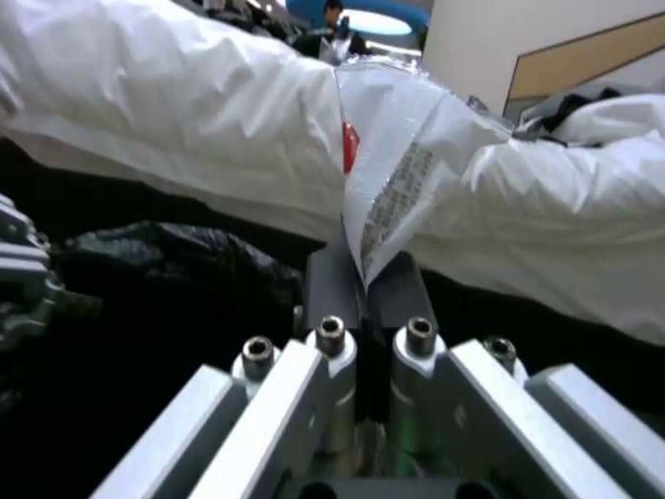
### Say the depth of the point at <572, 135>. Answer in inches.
About 35.9 in.

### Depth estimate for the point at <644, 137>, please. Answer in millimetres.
I'd say 766 mm.

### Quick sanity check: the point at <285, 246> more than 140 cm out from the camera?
Nope

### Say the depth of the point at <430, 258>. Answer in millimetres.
The point at <430, 258> sits about 657 mm away.

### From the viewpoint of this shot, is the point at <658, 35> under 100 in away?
Yep

